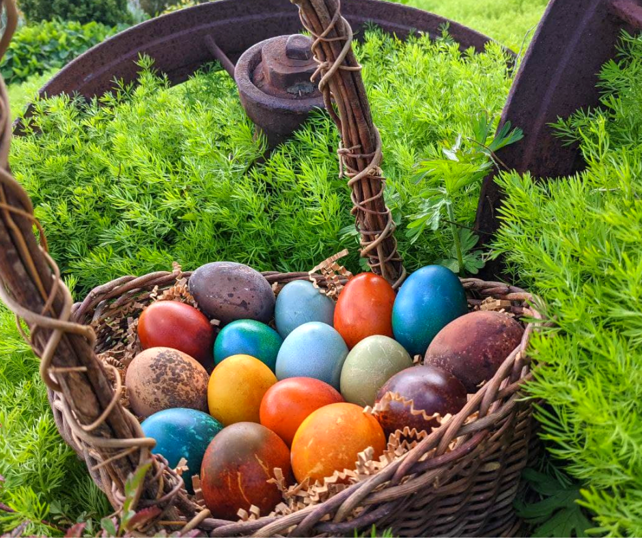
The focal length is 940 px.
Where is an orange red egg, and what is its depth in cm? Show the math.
Location: (334, 440)
Edge pixels: (291, 463), (376, 419)
Span in the image = √((376 − 291)² + (463 − 419)²) = 96 px
True span ≈ 4.9 cm
Depth = focal length × true span ÷ span in the image = 940 × 4.9 ÷ 96 = 48.0 cm
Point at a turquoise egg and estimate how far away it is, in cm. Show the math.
Location: (426, 306)
Edge pixels: (401, 345), (450, 270)
Span in the image = √((450 − 401)² + (345 − 270)²) = 90 px
True span ≈ 5.2 cm
Depth = focal length × true span ÷ span in the image = 940 × 5.2 ÷ 90 = 54.3 cm
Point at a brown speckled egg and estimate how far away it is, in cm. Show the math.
Location: (475, 346)
Edge pixels: (425, 364), (520, 325)
Span in the image = √((520 − 425)² + (364 − 325)²) = 103 px
True span ≈ 5.5 cm
Depth = focal length × true span ÷ span in the image = 940 × 5.5 ÷ 103 = 50.2 cm
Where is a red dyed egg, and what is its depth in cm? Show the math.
Location: (243, 470)
Edge pixels: (214, 517), (268, 429)
Span in the image = √((268 − 214)² + (517 − 429)²) = 103 px
True span ≈ 5.2 cm
Depth = focal length × true span ÷ span in the image = 940 × 5.2 ÷ 103 = 47.5 cm
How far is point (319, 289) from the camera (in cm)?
60.5
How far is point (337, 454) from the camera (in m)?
0.474
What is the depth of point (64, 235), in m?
0.734
